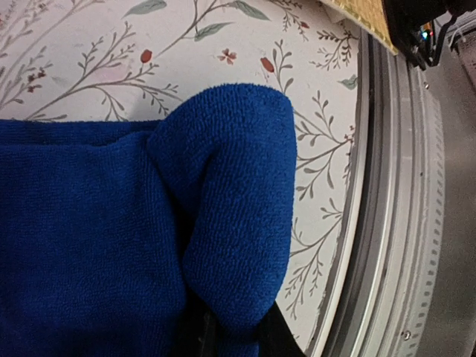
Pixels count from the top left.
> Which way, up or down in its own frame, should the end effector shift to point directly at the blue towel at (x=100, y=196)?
up
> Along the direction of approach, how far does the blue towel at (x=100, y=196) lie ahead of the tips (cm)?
approx. 0.9 centimetres
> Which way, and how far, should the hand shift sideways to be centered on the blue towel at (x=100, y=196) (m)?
left 0.049 metres
